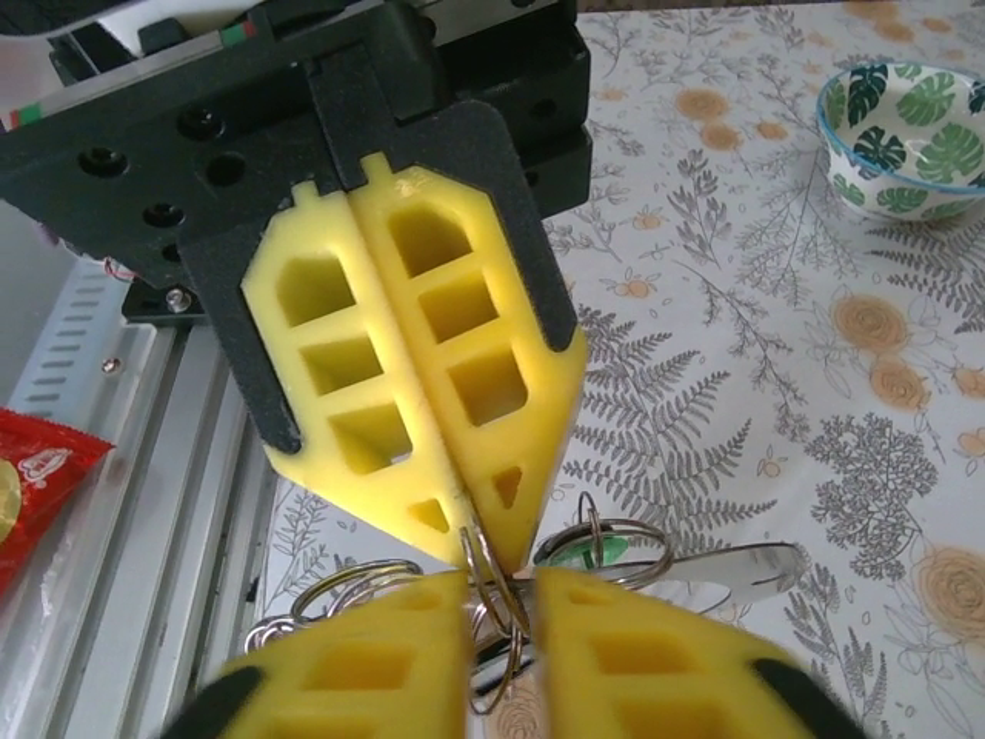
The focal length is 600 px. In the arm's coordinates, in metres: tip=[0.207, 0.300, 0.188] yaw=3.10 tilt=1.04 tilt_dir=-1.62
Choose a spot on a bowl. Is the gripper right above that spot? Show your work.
Bowl: at (901, 123)
Going straight down, the gripper lands at: (502, 706)
Offset right in the image: about 0.272 m
Offset up in the image: about 0.329 m
Image right, in the arm's axes = (cos(yaw), sin(yaw)) = (cos(3.10), sin(3.10)) = (-0.999, 0.042)
Image up, in the arm's axes = (-sin(yaw), cos(yaw)) = (-0.042, -0.999)
Move = offset right * image right + offset up * image up = 0.272 * (-0.999, 0.042) + 0.329 * (-0.042, -0.999) = (-0.286, -0.317) m
Goal = tip + move = (0.207, 0.300) + (-0.286, -0.317) = (-0.079, -0.017) m
Length of the move = sqrt((-0.286)^2 + (-0.317)^2) = 0.427 m
Lined up (within 0.02 m)? 0.427 >= 0.02, so no
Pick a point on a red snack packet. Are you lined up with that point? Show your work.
Red snack packet: at (46, 458)
Going straight down, the gripper lands at: (502, 706)
Offset right in the image: about -0.211 m
Offset up in the image: about 0.103 m
Image right, in the arm's axes = (cos(yaw), sin(yaw)) = (cos(3.10), sin(3.10)) = (-0.999, 0.042)
Image up, in the arm's axes = (-sin(yaw), cos(yaw)) = (-0.042, -0.999)
Move = offset right * image right + offset up * image up = -0.211 * (-0.999, 0.042) + 0.103 * (-0.042, -0.999) = (0.206, -0.112) m
Goal = tip + move = (0.207, 0.300) + (0.206, -0.112) = (0.413, 0.188) m
Length of the move = sqrt(0.206^2 + (-0.112)^2) = 0.234 m
Lined up (within 0.02 m)? 0.234 >= 0.02, so no
